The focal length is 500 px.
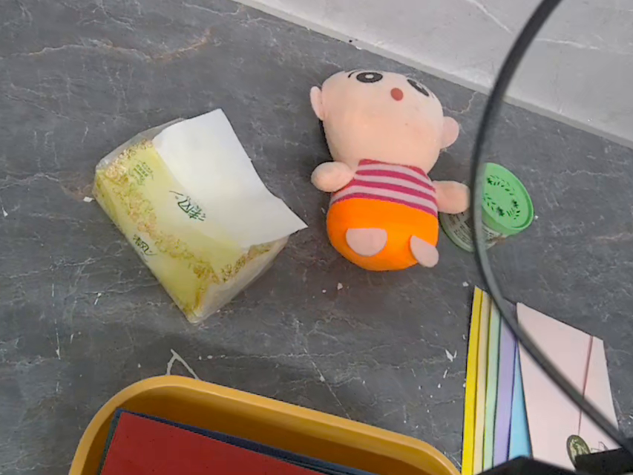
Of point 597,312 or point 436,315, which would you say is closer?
point 436,315

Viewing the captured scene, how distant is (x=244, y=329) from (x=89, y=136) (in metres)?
0.19

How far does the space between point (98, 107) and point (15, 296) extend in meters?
0.17

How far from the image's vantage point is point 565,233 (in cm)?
60.5

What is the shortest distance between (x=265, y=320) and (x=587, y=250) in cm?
40.5

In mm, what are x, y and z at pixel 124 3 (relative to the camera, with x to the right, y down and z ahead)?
(-189, -213, 463)

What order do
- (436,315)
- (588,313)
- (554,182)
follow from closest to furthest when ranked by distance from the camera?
(436,315), (588,313), (554,182)

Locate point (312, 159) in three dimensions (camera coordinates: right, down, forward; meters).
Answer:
(-0.008, -0.069, 0.483)

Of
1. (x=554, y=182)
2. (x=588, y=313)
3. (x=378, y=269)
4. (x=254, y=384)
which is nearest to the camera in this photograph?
(x=254, y=384)

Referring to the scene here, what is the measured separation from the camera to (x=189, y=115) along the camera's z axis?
440 millimetres

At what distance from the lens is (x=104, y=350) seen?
0.32 m

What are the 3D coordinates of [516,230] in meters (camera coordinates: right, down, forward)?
(0.175, -0.006, 0.490)

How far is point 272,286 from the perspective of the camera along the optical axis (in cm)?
40.1

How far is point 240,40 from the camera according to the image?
51.4 cm

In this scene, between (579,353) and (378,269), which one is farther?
(579,353)

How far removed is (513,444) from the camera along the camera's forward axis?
437 mm

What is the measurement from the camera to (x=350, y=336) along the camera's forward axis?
1.360 ft

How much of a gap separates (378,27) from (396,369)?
382 mm

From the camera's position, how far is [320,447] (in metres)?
0.30

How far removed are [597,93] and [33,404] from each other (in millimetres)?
744

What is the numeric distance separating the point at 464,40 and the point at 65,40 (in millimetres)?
455

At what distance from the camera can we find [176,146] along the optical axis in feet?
1.19

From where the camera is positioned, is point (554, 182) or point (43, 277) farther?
point (554, 182)
